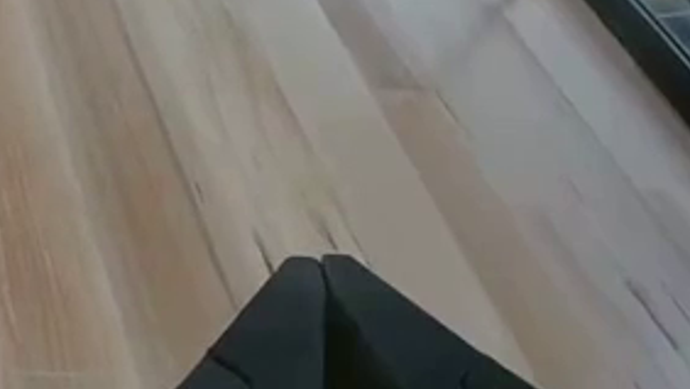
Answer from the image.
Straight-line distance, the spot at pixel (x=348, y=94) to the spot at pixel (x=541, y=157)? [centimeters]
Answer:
9.7
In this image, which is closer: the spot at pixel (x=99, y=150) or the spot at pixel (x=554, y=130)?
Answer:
spot at pixel (x=99, y=150)
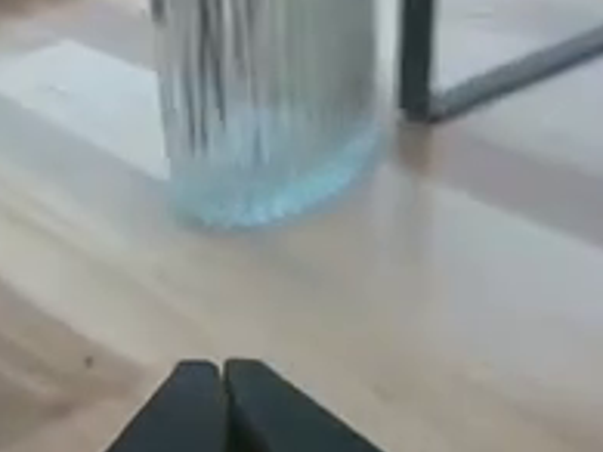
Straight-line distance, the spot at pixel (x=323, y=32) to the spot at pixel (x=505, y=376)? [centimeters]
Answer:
9.2
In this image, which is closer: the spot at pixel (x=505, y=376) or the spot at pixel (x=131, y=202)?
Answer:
spot at pixel (x=505, y=376)
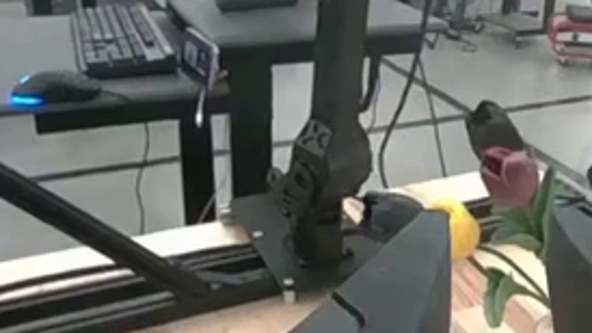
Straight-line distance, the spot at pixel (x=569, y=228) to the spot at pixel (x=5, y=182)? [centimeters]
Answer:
60.7
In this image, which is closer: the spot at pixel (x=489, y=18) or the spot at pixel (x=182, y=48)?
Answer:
spot at pixel (x=182, y=48)
